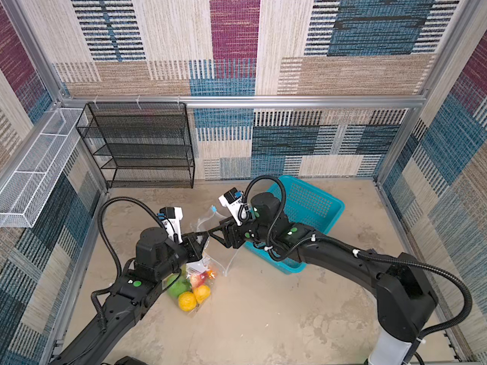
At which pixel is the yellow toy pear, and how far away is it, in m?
(187, 299), 0.852 m
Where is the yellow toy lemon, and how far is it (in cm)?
(202, 293), 87.7 cm
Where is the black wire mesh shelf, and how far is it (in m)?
(134, 145), 1.122 m
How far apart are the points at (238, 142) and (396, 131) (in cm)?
59.6
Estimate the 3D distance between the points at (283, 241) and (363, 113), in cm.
66.9
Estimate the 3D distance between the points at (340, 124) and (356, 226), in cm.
38.7
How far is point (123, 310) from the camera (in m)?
0.52
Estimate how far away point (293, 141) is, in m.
1.13
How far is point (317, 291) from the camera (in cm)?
92.6
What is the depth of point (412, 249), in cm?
106.1
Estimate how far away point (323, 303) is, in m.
0.90
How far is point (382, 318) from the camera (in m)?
0.51
